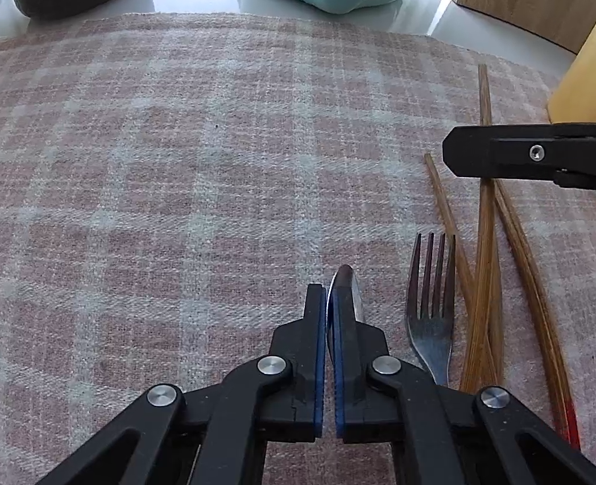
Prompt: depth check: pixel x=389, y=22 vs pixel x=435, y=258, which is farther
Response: Pixel x=389, y=22 is deeper.

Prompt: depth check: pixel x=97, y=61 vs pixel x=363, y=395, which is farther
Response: Pixel x=97, y=61 is deeper.

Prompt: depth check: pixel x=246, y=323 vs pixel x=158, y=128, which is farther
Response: Pixel x=158, y=128 is deeper.

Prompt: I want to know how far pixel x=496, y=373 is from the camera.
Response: Close to 5.4 inches.

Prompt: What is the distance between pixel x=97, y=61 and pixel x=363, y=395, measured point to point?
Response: My estimate is 9.9 inches.

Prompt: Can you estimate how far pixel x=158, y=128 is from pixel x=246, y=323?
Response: I get 4.5 inches.

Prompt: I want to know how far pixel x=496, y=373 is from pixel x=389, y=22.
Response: approx 11.2 inches

